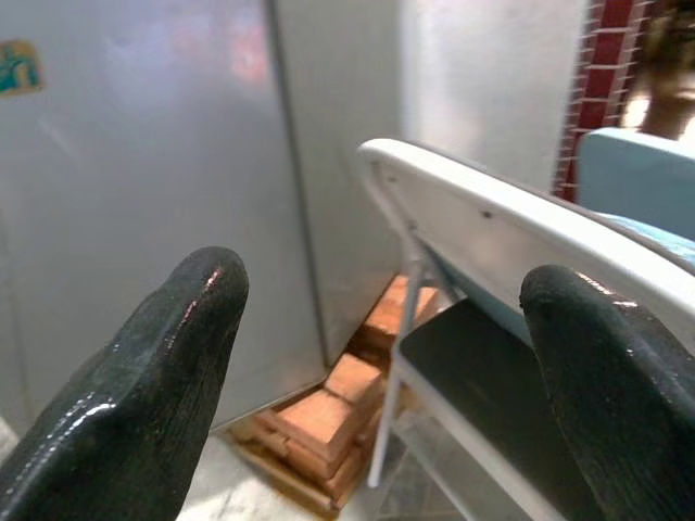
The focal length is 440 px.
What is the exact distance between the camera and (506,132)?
88.1cm

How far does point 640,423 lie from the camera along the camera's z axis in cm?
6.4

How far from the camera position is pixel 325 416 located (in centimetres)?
83.5

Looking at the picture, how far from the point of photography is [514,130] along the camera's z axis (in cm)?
87.2

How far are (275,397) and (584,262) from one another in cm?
64.6

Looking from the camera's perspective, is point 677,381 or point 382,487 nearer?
point 677,381

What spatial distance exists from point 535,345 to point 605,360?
26 mm

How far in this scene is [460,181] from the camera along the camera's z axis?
13.70 inches

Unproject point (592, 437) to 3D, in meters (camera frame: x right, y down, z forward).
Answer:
(0.043, 0.031, 0.075)

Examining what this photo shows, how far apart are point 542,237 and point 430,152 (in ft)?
0.408

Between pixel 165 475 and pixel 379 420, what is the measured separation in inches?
38.22

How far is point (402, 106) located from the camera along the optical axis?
0.899 meters

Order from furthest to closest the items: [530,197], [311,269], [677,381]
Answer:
[311,269] > [530,197] > [677,381]

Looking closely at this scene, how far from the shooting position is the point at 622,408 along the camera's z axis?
0.219 feet

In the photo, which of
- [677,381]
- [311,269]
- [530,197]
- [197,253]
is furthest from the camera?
[311,269]

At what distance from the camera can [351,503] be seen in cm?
89.1

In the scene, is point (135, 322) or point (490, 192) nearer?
point (135, 322)

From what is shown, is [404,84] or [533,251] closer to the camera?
[533,251]

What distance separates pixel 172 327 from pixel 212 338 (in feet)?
0.041

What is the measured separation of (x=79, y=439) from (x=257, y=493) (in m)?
0.977

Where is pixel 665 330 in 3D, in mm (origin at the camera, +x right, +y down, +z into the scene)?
(53, 12, 72)

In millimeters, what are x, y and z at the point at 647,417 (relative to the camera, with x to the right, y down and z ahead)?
(44, 23, 62)

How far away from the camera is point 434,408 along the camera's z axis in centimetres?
60.1
